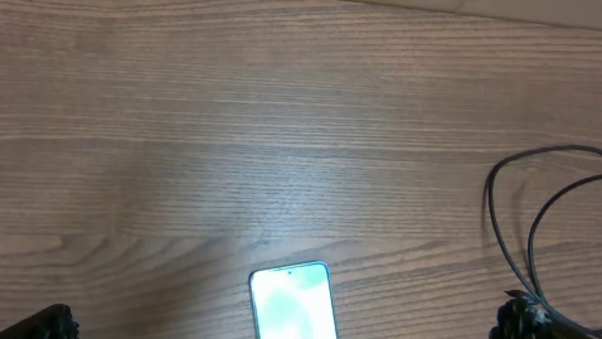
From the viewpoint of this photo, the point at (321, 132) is 0.423 m away.
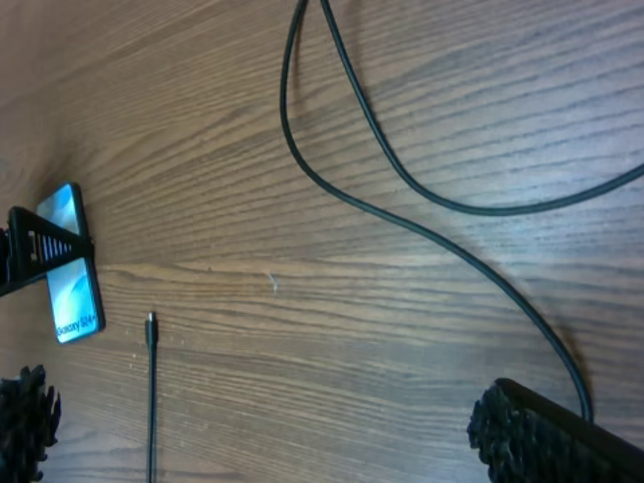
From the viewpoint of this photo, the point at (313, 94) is 0.309 m away.
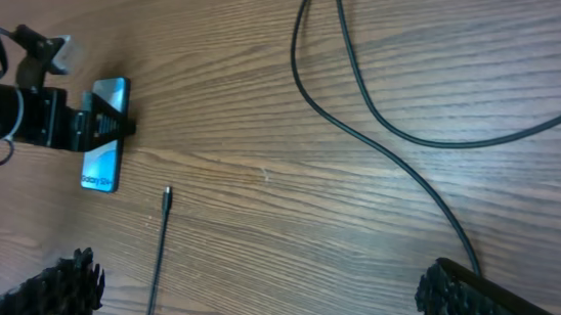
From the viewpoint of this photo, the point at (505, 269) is 0.239 m away.
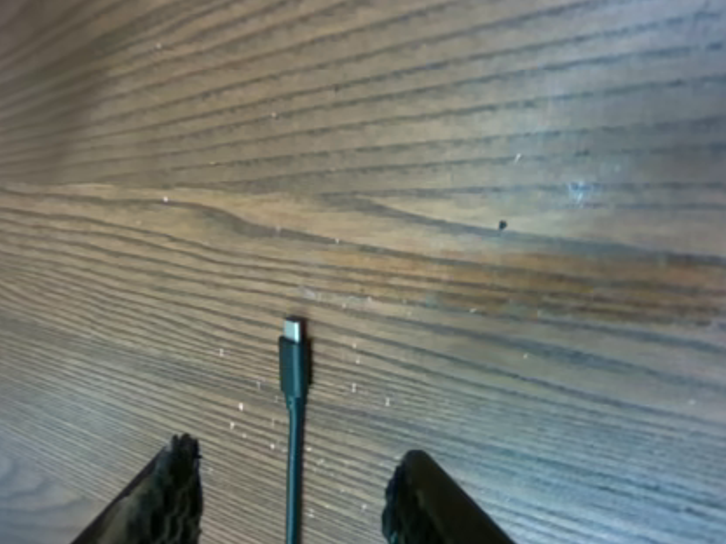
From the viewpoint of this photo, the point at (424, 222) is 0.175 m away.
